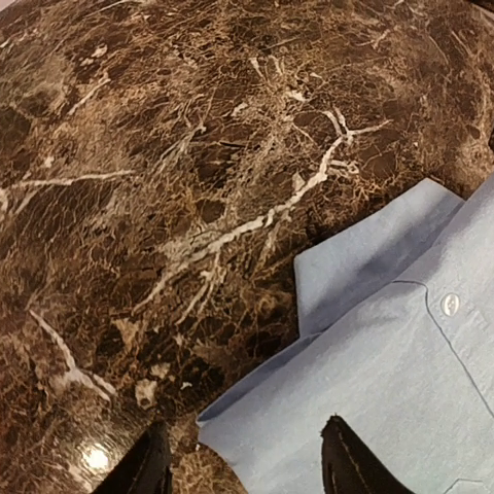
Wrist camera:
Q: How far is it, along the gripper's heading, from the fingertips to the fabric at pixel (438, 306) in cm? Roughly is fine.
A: About 7 cm.
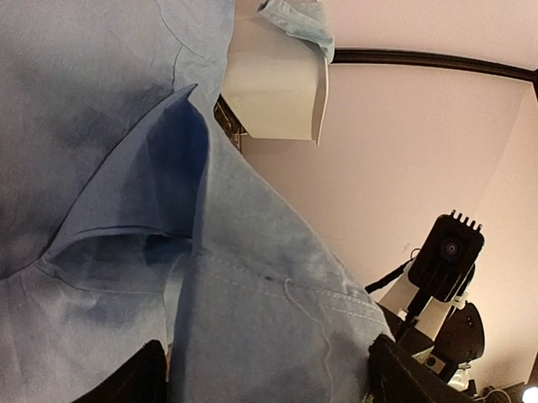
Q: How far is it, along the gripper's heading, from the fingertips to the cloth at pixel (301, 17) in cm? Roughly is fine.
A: About 27 cm.
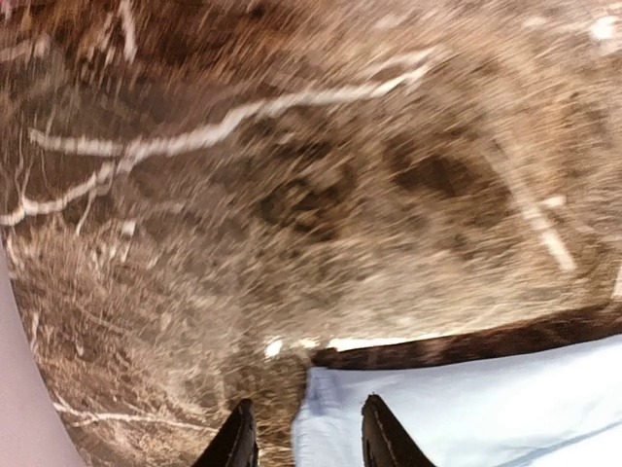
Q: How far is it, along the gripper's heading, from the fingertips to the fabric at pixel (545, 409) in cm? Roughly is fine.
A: About 3 cm.
